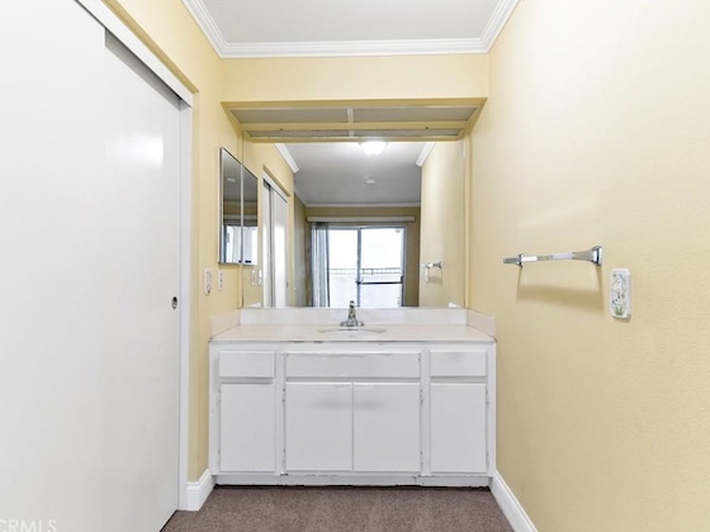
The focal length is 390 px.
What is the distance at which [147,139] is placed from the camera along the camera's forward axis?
1574 mm

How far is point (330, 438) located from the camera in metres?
1.95

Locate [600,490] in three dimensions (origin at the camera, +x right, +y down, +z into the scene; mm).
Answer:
(708, 649, 1115)

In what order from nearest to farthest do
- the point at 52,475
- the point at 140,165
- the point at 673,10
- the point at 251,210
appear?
1. the point at 673,10
2. the point at 52,475
3. the point at 140,165
4. the point at 251,210

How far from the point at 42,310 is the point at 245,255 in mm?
1402

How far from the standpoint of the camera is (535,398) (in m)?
1.53

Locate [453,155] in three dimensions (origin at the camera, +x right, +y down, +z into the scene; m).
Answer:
(0.63, -0.71, 2.48)

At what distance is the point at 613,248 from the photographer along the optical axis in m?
1.06

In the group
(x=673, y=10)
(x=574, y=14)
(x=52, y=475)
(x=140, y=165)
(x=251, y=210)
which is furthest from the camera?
(x=251, y=210)

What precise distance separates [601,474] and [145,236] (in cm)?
176

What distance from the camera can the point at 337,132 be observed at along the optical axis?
2.49m

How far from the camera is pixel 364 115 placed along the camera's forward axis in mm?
2364

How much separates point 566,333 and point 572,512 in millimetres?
575

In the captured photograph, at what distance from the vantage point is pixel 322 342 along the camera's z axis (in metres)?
1.98

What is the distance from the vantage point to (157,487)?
1.65 meters

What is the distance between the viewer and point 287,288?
2.54 m

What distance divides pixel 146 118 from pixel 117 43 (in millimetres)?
269

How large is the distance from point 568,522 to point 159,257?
1814mm

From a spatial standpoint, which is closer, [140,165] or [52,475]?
[52,475]

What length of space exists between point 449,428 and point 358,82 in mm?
1900

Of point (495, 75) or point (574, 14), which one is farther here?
point (495, 75)

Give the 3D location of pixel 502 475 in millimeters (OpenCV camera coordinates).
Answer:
(710, 1009, 1859)

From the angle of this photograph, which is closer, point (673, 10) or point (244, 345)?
point (673, 10)
